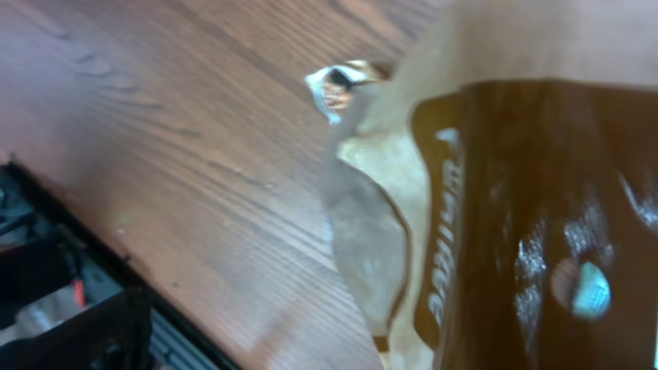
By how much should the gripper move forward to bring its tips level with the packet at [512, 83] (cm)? Looks like 14.2 cm.
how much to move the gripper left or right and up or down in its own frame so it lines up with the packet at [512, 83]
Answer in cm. Move 11.5 cm right and 4.2 cm up.
